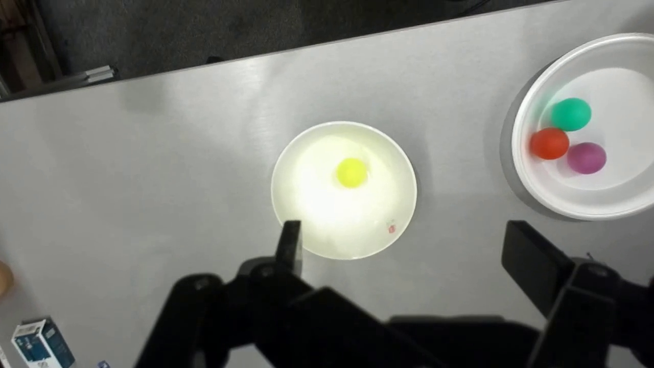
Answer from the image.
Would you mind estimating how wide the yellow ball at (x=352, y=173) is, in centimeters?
4.1 centimeters

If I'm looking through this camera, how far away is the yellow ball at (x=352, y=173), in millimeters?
484 millimeters

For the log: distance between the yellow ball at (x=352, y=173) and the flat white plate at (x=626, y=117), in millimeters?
344 millimeters

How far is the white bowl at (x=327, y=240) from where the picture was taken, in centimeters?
50.0 centimeters

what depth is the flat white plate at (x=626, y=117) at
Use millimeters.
463 millimeters

